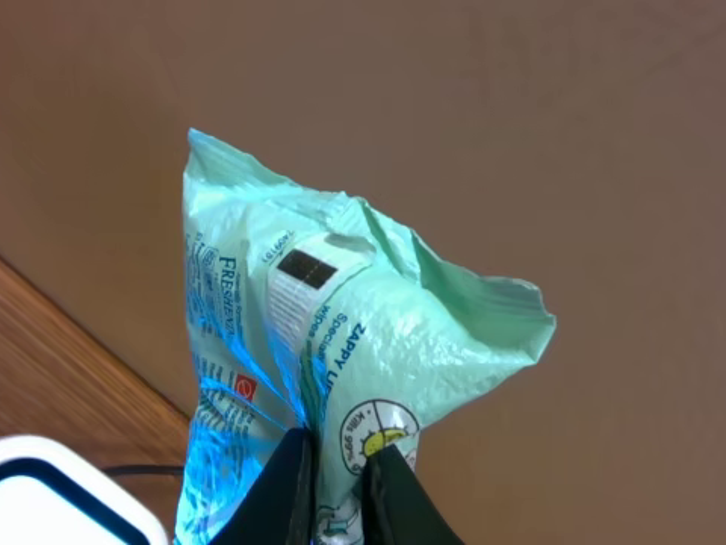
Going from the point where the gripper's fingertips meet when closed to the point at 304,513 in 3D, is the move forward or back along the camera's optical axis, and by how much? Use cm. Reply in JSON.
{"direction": "back", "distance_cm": 2.1}

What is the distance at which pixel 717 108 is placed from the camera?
0.15m

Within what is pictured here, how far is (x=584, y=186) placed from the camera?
170 mm

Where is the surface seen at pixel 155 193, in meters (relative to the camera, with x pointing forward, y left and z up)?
(0.221, 0.096, 0.037)

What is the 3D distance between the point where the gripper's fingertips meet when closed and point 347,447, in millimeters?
17

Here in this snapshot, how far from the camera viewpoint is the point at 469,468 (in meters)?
0.27

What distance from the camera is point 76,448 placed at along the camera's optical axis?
0.853 feet

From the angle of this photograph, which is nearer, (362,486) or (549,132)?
(362,486)

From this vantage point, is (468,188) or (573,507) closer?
(468,188)

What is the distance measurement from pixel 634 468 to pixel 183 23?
0.908 ft

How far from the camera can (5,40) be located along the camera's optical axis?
19.4cm

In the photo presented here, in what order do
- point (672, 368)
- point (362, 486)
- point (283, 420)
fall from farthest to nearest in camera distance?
point (672, 368) → point (283, 420) → point (362, 486)

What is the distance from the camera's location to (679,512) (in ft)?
0.82

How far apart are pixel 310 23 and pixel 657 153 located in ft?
0.39

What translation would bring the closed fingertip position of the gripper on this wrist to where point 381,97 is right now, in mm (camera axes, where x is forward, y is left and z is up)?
(76, -11, 96)

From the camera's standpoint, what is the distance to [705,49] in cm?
14.0

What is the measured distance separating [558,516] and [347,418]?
25.3 centimetres

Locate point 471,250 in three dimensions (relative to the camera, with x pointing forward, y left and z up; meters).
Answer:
(0.198, -0.043, 0.009)

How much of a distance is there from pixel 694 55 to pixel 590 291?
0.282ft

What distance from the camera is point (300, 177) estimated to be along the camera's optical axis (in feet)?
0.65

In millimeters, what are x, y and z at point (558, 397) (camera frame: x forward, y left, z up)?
(228, -89, -57)

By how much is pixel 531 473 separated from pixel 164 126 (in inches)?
9.76

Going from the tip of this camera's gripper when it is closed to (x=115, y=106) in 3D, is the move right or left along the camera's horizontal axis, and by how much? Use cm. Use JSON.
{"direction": "left", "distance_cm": 9.9}

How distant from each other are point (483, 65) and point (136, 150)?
0.485 feet

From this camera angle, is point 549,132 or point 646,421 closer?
point 549,132

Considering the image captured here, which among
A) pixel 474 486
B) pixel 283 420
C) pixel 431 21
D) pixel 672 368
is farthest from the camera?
pixel 474 486

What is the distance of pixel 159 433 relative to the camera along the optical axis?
11.82 inches
